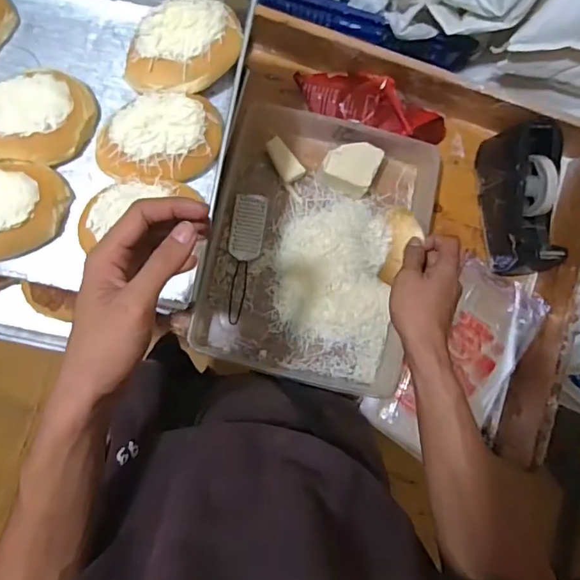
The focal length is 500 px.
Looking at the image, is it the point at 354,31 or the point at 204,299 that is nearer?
the point at 204,299

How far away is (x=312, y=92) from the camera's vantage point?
712mm

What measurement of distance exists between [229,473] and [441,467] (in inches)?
8.23

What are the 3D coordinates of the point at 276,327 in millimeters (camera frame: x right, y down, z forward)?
(-21, 52, 730)

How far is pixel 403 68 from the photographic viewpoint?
0.687m

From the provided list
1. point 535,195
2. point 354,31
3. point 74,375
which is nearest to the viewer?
point 74,375

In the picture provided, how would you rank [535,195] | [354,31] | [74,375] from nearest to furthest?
[74,375] → [535,195] → [354,31]

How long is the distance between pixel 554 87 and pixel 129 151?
0.716 meters

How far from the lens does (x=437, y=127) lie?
29.29 inches

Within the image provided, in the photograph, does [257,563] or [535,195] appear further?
[535,195]

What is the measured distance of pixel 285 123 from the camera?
713 millimetres

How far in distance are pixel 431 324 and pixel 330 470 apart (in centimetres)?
19.2

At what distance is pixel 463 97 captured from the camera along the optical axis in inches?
27.77

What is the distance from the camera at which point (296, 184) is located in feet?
2.446

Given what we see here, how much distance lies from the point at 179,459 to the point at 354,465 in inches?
6.03

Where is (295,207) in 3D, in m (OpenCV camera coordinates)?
(0.007, -0.125, 0.746)

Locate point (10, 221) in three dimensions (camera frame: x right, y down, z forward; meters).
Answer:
(-0.271, -0.066, 0.456)

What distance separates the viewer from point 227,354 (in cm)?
71.1

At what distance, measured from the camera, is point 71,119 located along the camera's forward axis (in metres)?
0.485

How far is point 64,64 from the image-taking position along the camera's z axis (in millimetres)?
522

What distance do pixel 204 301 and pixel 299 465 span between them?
1.156ft

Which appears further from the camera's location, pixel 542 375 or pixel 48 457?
pixel 542 375

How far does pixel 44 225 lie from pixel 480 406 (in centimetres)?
61.0
